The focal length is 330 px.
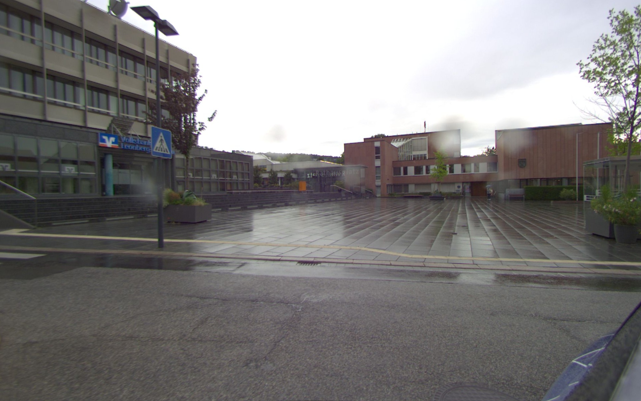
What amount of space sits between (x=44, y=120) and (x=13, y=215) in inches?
532

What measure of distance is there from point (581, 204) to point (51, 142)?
4579cm

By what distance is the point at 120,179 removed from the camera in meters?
23.2

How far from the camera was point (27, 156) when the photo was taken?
17238 millimetres

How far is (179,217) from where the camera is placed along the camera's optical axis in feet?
45.1

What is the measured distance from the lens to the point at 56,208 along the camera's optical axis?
13212 mm

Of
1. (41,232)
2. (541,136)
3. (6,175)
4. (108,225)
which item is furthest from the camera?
(541,136)

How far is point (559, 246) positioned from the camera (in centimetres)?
963

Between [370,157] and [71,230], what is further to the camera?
[370,157]

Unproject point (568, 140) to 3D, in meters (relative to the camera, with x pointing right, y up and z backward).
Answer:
(33.18, 7.76, -44.76)

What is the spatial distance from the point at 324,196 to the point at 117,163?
68.6 ft

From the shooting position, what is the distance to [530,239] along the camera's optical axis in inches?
423

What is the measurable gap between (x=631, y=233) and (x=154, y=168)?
26.8m

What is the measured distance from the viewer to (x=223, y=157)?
3150cm

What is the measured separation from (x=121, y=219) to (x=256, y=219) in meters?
5.87

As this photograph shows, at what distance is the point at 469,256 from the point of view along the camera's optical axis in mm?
8200

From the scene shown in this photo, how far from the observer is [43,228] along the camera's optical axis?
11.5 meters

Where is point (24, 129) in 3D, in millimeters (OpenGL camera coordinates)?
(-15475, 3557, -17123)

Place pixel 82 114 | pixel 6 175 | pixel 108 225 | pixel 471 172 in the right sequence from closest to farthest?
pixel 108 225 → pixel 6 175 → pixel 82 114 → pixel 471 172

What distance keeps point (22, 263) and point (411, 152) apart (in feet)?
234

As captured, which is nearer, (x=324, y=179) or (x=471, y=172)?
(x=324, y=179)

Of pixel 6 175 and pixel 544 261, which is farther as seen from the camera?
pixel 6 175

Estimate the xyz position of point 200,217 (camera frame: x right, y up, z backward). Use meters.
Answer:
(-5.09, -0.69, -14.03)
